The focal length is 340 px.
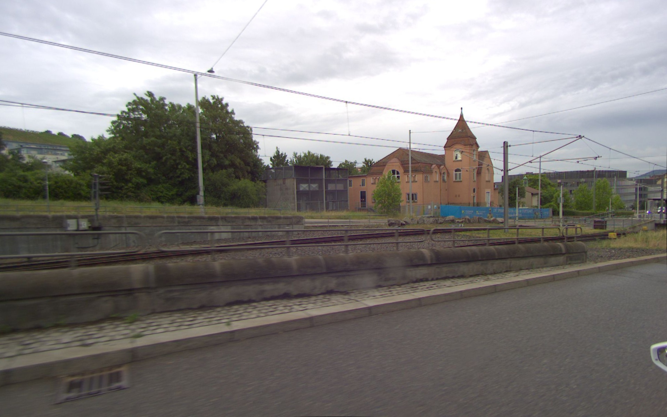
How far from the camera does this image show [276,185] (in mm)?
51268

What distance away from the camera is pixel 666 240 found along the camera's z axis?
1622 centimetres

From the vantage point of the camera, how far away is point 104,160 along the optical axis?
36934mm

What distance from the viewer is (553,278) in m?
7.81

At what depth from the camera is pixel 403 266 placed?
6400 mm

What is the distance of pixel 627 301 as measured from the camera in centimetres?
589

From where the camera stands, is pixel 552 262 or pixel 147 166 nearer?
pixel 552 262

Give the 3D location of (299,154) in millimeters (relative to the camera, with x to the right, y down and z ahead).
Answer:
(-6780, -10093, 63647)

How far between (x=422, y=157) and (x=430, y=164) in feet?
7.08

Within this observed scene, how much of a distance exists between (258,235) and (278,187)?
30202 millimetres

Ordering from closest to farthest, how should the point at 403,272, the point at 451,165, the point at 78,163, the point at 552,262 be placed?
the point at 403,272 < the point at 552,262 < the point at 78,163 < the point at 451,165

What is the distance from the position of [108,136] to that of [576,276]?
147 feet

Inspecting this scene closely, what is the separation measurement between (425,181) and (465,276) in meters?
54.2

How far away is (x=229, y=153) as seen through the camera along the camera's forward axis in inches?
1749

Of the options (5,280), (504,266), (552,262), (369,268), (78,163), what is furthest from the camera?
(78,163)

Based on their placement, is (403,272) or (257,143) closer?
(403,272)

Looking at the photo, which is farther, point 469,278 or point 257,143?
point 257,143

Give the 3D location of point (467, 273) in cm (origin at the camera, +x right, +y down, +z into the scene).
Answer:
(280, 127, 726)

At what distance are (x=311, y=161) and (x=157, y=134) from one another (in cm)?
2786

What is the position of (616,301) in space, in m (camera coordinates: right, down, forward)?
(4.83, 1.49, 5.90)

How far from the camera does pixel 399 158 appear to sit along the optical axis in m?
60.8

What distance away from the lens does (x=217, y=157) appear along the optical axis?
1723 inches

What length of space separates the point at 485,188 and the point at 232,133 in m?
51.3
